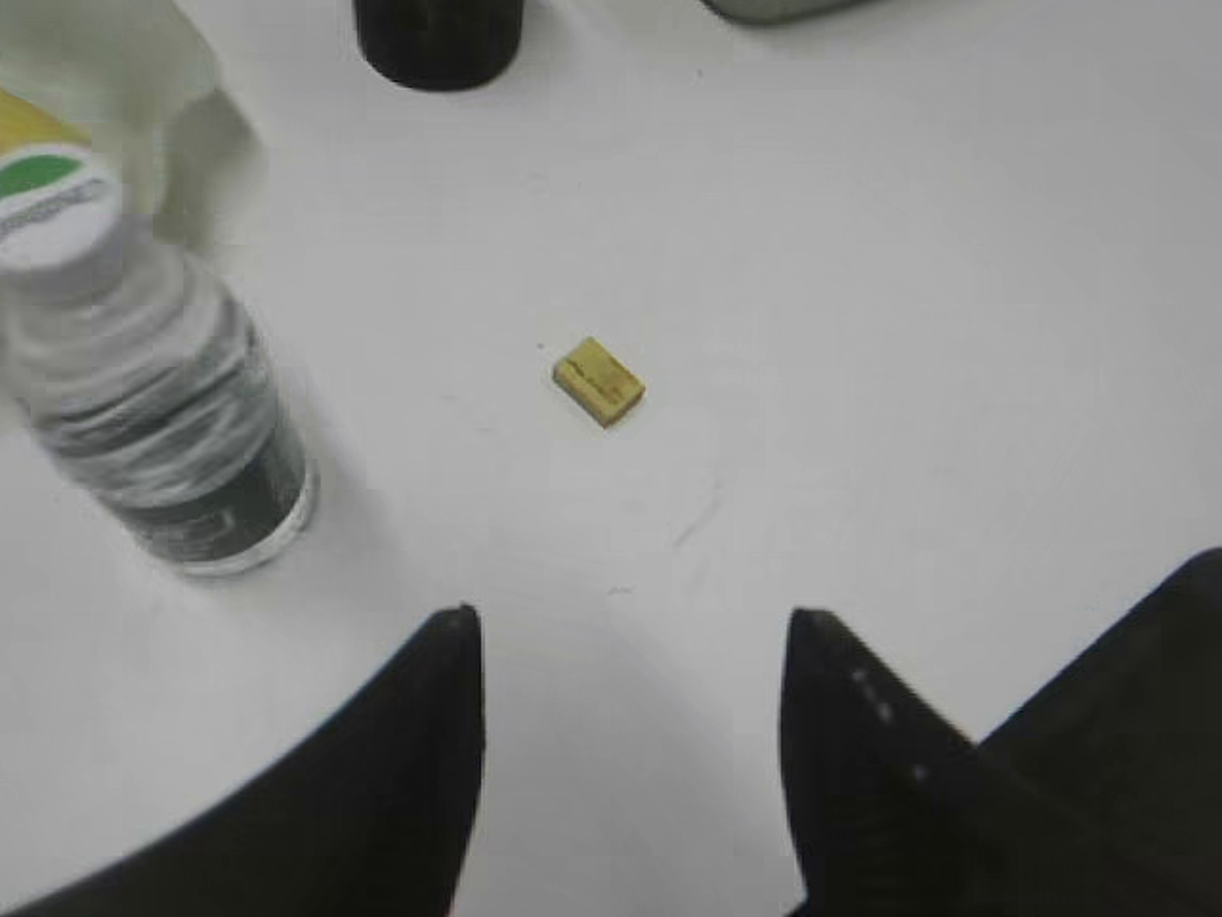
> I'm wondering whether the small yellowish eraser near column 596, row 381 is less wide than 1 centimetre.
nope
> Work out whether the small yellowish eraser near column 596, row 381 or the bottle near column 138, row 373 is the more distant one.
The farther one is the small yellowish eraser.
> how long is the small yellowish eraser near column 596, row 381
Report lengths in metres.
About 0.032 metres, I think.
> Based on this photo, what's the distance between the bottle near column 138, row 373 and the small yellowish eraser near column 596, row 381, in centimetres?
Roughly 17.8 centimetres.
